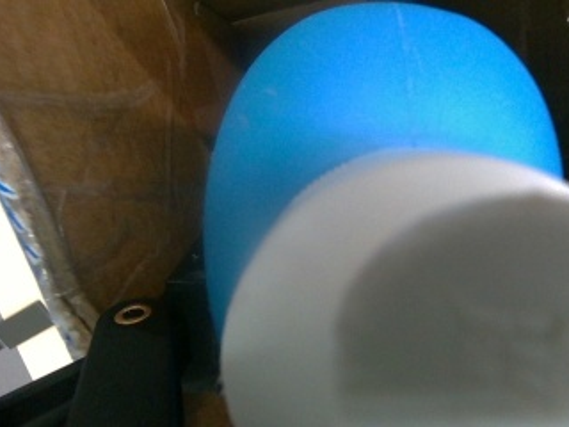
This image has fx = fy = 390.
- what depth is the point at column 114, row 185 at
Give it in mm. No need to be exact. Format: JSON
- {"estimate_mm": 75}
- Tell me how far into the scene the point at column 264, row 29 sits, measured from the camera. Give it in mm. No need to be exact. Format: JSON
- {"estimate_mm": 193}
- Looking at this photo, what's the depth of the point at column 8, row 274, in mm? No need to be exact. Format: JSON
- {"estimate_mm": 264}
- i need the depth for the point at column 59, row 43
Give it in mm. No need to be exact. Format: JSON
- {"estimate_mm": 66}
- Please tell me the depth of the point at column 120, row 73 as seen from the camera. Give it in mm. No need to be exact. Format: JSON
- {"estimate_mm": 82}
